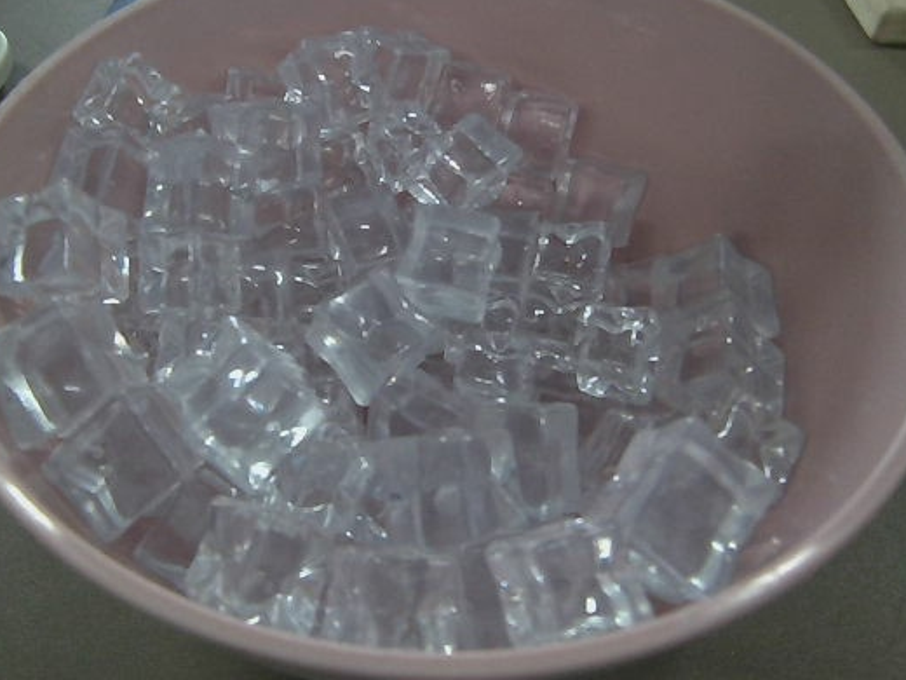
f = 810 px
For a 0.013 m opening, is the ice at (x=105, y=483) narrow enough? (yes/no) No.
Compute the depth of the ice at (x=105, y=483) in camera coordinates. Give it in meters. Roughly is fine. About 0.15 m.
